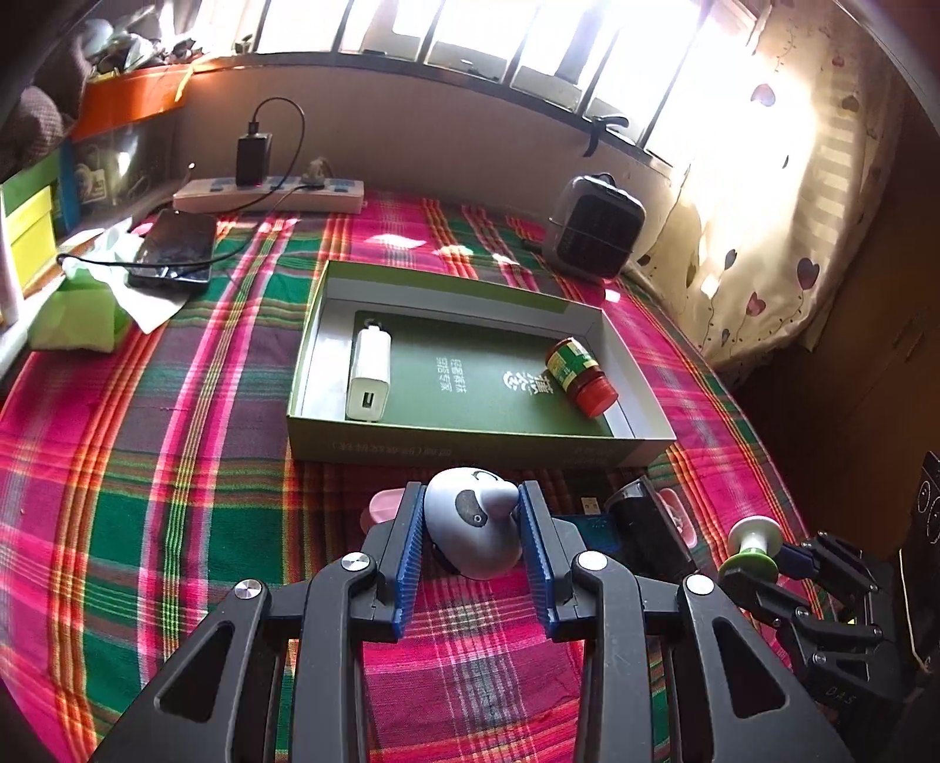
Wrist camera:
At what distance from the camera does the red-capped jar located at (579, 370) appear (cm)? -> 24.8 centimeters
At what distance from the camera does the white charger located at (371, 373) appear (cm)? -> 17.7 centimeters
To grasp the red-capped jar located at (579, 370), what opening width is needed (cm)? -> 3.2 centimeters
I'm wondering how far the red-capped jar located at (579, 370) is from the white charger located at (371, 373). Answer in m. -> 0.146 meters
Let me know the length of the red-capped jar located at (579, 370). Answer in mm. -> 60 millimeters
